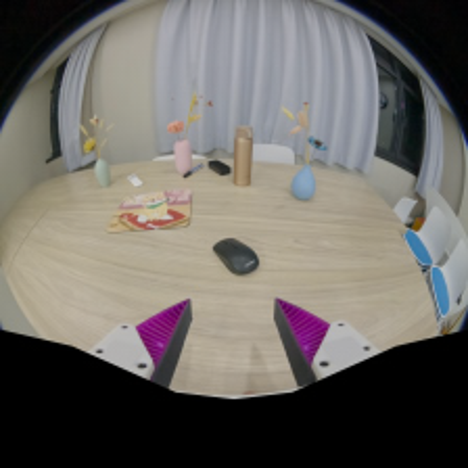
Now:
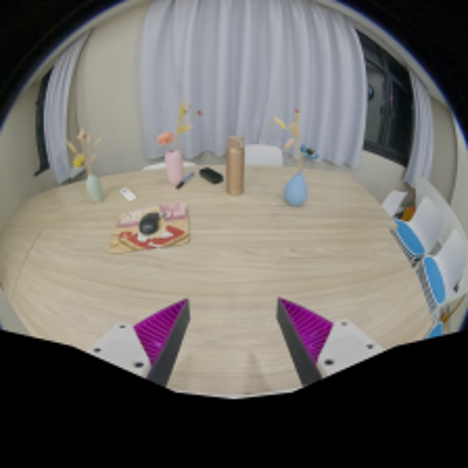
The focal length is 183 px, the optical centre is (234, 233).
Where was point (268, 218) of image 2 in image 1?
[273, 209]
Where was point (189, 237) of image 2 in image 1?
[189, 220]
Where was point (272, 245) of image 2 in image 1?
[275, 234]
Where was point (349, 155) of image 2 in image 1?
[361, 160]
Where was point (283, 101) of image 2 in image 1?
[295, 101]
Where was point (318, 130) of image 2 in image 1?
[330, 132]
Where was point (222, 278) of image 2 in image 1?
[218, 263]
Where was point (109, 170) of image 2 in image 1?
[121, 161]
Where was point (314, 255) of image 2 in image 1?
[319, 248]
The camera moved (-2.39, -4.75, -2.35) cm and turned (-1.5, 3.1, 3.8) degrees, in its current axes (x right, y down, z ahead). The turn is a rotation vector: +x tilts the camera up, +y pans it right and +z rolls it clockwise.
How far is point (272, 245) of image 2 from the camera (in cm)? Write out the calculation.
Match in image 1: (275, 234)
Lens distortion: small
Without the rotation = (275, 234) rotated by (1.5, -3.1, -3.8) degrees = (265, 227)
Disparity in y = 227 − 245 = -18 px
Pixels from centre = 227 − 233 = -6 px
Depth = (focal length × move down − pixels from centre × move ahead) ÷ disparity = (183 × (-4.75) − (-6) × (-2.35)) ÷ (-18) = (-869.25 − 14.1) ÷ (-18) = -883.35 ÷ (-18) = 49.1 cm
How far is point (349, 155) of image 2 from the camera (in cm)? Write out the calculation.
Match in image 1: (361, 160)
Lens distortion: too large to triangulate
Depth by eye ≈ 122.9 cm
